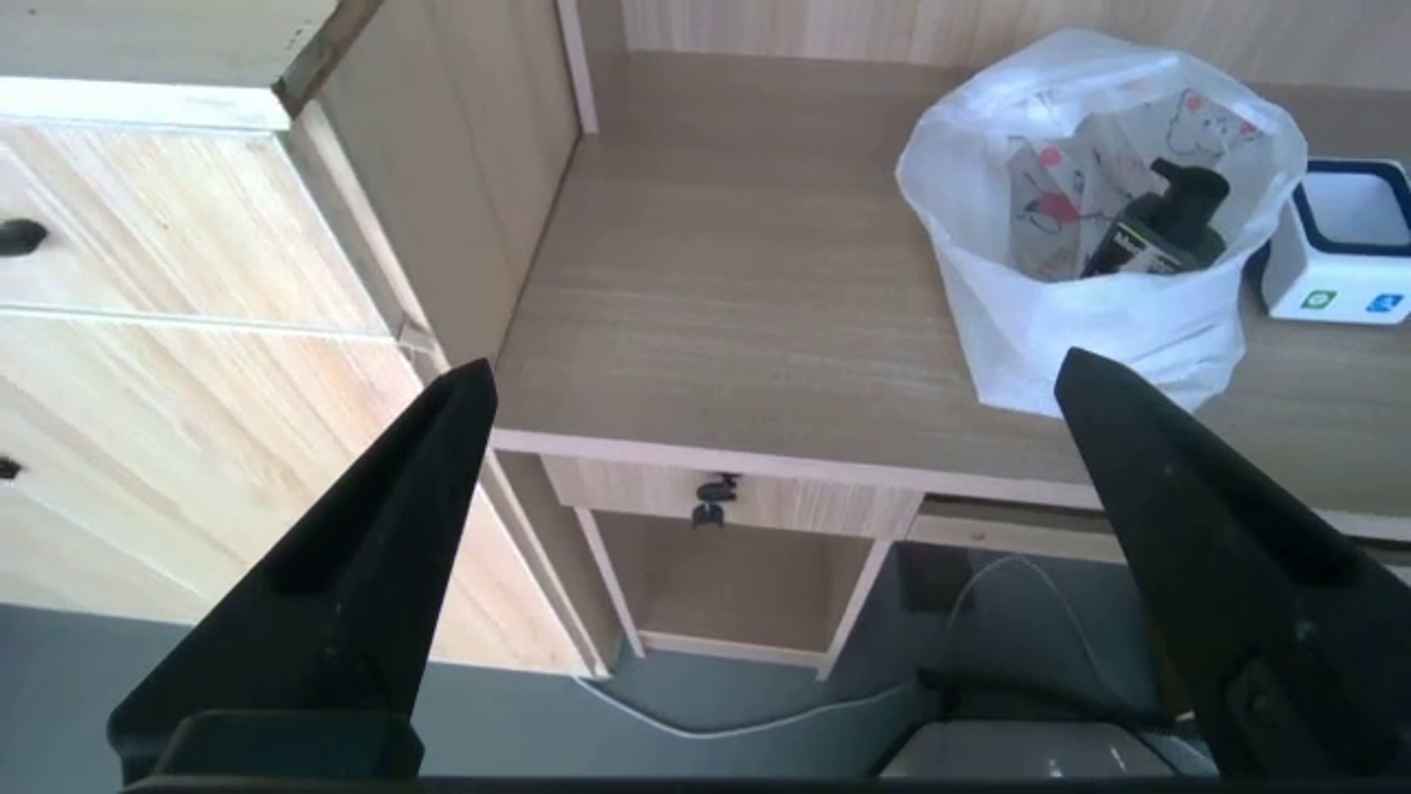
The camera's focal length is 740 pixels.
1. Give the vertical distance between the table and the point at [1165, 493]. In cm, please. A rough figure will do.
~32 cm
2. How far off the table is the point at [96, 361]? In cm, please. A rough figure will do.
~6 cm
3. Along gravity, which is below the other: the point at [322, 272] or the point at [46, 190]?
the point at [322, 272]
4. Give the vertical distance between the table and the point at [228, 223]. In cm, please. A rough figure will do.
~18 cm
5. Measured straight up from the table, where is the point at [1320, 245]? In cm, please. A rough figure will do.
~6 cm
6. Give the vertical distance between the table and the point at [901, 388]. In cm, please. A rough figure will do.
~0 cm
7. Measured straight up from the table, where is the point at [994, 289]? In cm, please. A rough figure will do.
~8 cm
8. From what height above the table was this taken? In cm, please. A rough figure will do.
~41 cm
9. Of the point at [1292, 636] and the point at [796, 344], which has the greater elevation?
the point at [1292, 636]
